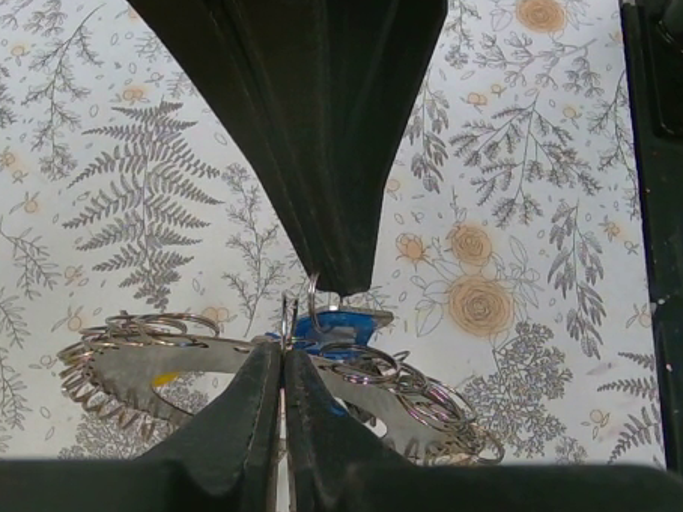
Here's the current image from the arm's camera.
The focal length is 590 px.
### At what distance from the camera does the spot at pixel (285, 192) appear? I need it in mm.
135 millimeters

### At what distance from the camera does the spot at pixel (271, 454) appear? I need it in mm.
79 millimeters

### At what distance from the camera does the spot at pixel (567, 5) appear? I need it in mm.
497 millimeters

### At what distance from the camera does the spot at pixel (233, 441) appear? I need it in mm.
83 millimeters

### At what distance from the camera does the spot at pixel (68, 59) appear? I need it in mm.
420 millimeters

